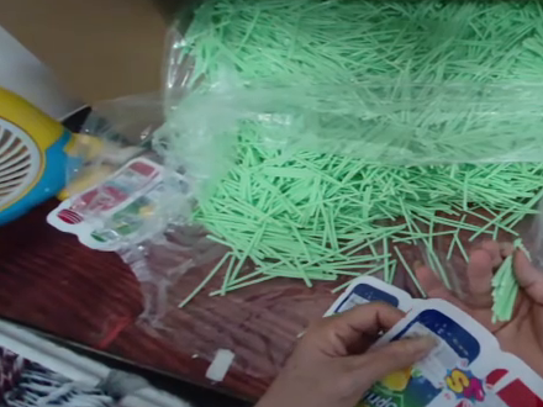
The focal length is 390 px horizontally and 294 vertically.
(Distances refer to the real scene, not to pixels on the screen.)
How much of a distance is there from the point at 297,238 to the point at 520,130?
302 mm

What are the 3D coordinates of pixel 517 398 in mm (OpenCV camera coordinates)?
(139, 153, 222)

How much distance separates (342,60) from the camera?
44.3cm

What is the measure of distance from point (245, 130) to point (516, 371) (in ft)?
1.421

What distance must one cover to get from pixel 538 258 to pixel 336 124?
307 mm

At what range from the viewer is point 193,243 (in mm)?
512

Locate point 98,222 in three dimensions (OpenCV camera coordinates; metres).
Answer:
(-0.189, 0.020, 0.587)

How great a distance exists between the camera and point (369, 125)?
0.445 m

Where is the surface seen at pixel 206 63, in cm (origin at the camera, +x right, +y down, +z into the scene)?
(-7.9, -22.6, 50.3)

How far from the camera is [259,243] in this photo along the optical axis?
0.495 meters

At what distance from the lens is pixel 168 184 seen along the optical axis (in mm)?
571

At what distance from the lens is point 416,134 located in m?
0.397

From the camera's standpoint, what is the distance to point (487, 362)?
242 millimetres

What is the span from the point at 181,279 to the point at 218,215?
9.4cm

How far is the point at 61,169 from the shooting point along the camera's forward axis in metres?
0.603

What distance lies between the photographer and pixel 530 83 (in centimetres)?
34.3
